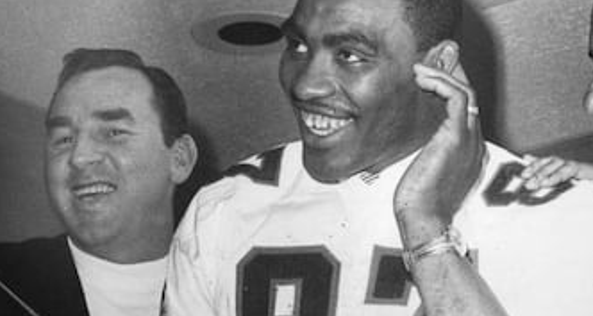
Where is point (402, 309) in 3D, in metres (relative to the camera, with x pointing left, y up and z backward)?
(-0.18, -0.25, -2.29)

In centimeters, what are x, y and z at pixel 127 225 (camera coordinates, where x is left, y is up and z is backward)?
(32, -13, -261)

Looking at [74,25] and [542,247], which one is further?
[74,25]

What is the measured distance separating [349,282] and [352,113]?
29cm

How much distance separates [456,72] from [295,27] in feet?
1.03

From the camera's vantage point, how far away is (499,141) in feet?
7.85

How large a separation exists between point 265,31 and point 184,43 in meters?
0.19

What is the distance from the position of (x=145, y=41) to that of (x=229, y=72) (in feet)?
0.64

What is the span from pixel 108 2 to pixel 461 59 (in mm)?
748

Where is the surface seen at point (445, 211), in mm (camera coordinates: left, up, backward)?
(-243, -87, -2237)

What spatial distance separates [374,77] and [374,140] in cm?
11

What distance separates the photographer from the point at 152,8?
2.75 metres

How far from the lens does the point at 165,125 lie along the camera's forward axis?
2653 mm

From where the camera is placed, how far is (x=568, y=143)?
7.84 feet

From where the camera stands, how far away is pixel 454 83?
233 cm

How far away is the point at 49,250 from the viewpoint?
2609 mm

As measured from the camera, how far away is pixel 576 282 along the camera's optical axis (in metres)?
2.23

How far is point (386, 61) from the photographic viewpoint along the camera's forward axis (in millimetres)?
2385

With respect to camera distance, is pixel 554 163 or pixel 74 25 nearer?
pixel 554 163

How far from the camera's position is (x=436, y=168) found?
2.25 metres
